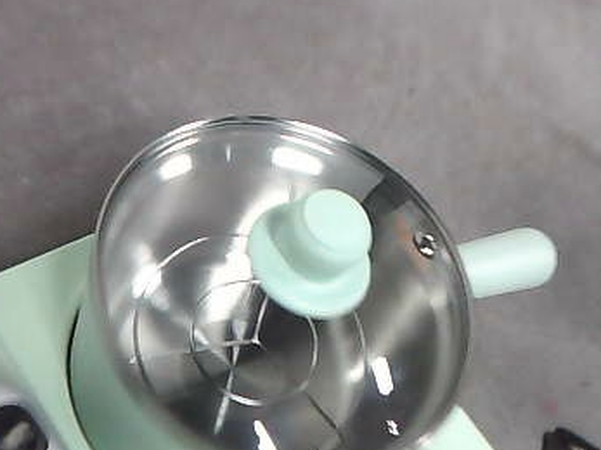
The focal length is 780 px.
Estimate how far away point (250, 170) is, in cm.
34.0
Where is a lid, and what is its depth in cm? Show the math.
Position in the image: (283, 295)
Edge pixels: (97, 240), (464, 354)
Size in pixels = sqrt((464 - 97)**2 + (354 - 240)**2) = 384 px
Real size ~ 15.0 cm
Depth = focal length * real size / size in pixels = 780 * 15.0 / 384 = 30.5 cm
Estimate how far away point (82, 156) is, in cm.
47.7
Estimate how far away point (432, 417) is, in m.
0.298
